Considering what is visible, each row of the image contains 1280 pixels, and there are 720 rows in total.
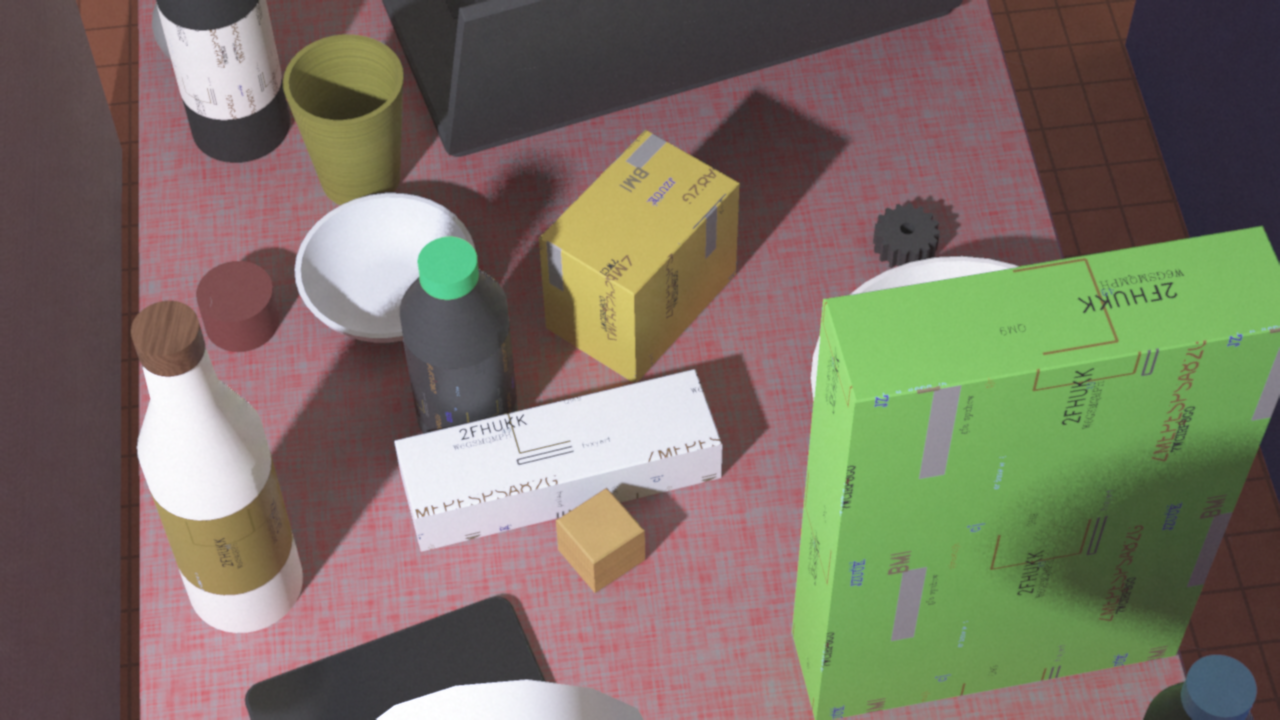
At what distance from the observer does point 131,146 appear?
2.25 metres

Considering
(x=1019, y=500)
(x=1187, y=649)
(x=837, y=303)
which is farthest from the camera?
(x=1187, y=649)

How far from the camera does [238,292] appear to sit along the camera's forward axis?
1.26 metres

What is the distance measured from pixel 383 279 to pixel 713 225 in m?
0.20

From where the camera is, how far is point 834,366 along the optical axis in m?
0.93

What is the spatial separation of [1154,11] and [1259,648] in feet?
2.13

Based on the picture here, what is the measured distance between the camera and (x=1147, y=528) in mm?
1038

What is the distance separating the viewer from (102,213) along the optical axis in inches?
82.40

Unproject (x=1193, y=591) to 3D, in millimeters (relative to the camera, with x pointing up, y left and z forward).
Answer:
(-113, -270, 1102)

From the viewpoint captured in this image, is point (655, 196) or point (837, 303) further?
point (655, 196)

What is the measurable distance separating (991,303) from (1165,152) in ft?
4.45

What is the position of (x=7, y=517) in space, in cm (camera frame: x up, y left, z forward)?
(-10.9, 43.6, 156.0)

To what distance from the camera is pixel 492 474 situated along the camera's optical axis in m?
1.19

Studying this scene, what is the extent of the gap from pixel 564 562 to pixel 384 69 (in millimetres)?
311

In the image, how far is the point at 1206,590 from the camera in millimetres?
1956

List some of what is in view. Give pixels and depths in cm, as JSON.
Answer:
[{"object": "bowl", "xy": [369, 261], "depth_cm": 130.6}, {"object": "gear", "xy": [905, 235], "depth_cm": 129.7}]

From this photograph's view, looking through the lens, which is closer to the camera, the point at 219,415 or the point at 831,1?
the point at 219,415

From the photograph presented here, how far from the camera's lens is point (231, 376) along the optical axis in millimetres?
1266
